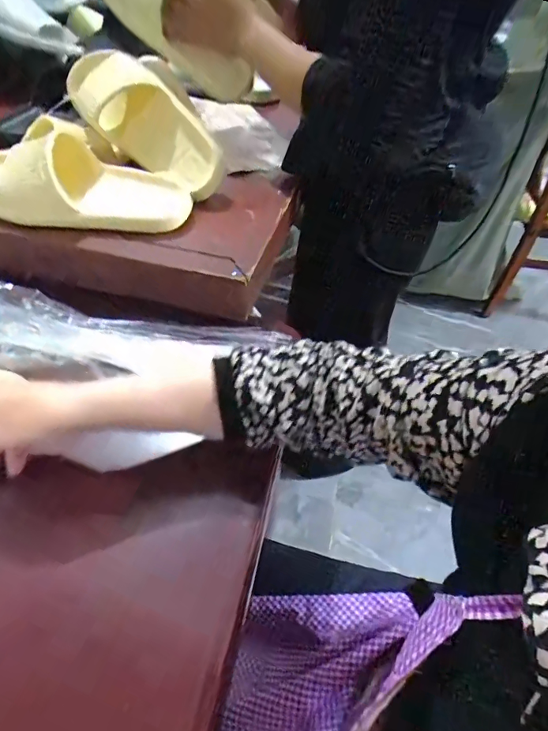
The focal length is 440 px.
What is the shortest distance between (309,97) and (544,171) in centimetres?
145.7

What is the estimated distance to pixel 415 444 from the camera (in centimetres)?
30.1

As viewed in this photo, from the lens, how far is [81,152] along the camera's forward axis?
0.551 metres

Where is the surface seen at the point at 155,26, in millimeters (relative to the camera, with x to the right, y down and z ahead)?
(-159, -456, 595)

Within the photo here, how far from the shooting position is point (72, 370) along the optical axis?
483mm

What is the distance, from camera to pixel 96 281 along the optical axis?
55.8 cm

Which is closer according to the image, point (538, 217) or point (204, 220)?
point (204, 220)

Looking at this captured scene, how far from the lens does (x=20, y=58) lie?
0.794 meters

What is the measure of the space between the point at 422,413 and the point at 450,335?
1.609 metres

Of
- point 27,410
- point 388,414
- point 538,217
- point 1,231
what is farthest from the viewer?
point 538,217

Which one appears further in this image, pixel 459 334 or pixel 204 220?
pixel 459 334

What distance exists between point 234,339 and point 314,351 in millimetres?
164

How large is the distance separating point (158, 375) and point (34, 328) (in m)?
0.162

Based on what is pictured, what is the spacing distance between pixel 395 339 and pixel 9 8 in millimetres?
1457

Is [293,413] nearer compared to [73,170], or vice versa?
[293,413]

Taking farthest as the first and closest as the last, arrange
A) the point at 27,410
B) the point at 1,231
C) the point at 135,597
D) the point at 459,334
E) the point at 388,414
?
the point at 459,334
the point at 1,231
the point at 135,597
the point at 27,410
the point at 388,414

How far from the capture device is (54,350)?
509mm

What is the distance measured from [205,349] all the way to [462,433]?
13.03 inches

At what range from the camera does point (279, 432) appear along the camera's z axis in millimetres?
370

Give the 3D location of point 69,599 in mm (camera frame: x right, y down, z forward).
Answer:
(-203, 232, 438)

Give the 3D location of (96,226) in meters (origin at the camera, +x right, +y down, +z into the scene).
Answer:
(-0.212, -0.165, 0.528)

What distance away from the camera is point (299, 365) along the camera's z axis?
0.366 meters

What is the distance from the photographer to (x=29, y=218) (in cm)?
53.3
